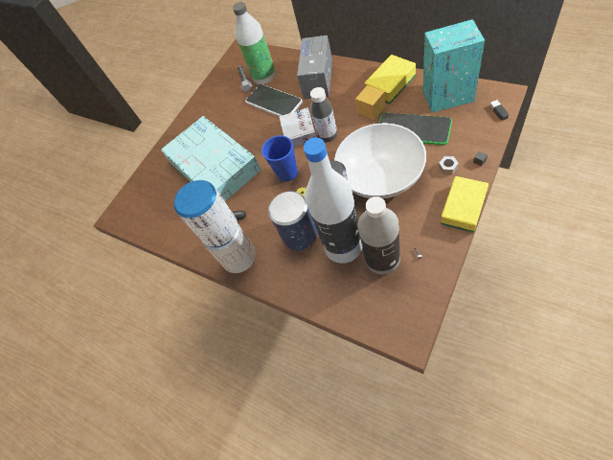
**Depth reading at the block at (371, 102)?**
0.949 metres

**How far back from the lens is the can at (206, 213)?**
0.680 metres

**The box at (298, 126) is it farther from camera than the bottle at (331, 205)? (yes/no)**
yes

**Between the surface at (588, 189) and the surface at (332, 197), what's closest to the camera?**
the surface at (332, 197)

